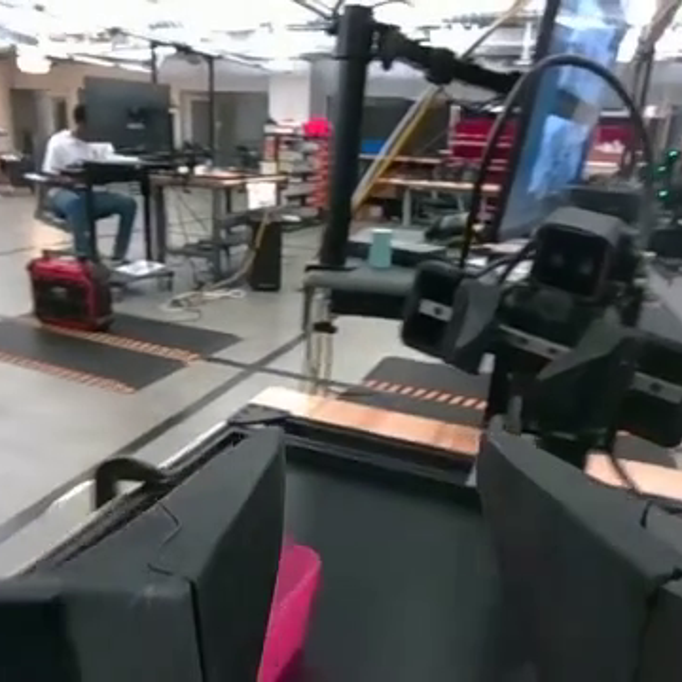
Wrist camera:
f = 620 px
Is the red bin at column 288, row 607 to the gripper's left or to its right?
Left.
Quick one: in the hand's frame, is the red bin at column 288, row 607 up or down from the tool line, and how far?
Looks like 0.240m down.
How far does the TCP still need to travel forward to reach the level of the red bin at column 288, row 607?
Roughly 0.220m.
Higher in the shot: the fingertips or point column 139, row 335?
In the shot, point column 139, row 335 appears higher than the fingertips.
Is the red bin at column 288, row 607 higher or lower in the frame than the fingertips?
The red bin at column 288, row 607 is lower in the frame.
